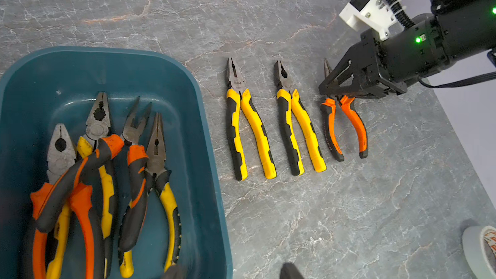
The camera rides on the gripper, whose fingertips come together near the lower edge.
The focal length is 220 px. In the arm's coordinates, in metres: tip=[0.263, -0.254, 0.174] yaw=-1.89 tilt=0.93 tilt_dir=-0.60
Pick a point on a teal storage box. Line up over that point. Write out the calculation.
Teal storage box: at (208, 146)
Going straight down, the gripper lands at: (175, 264)
Error right in the picture ≈ 0.014 m
Error up in the picture ≈ 0.096 m
Picture right, in the arm's axes = (cos(yaw), sin(yaw)) = (cos(-1.89), sin(-1.89)) = (-0.314, -0.949)
Picture up, in the arm's axes = (-sin(yaw), cos(yaw)) = (0.949, -0.314)
Move = error right · picture right + error up · picture up = 0.014 · (-0.314, -0.949) + 0.096 · (0.949, -0.314) = (0.087, -0.043) m
Goal = tip + move = (0.263, -0.254) + (0.087, -0.043) = (0.350, -0.297) m
Length of the move = √(0.087² + (-0.043)²) = 0.097 m
Lined up before the move (within 0.02 m)? 0.097 ≥ 0.02, so no
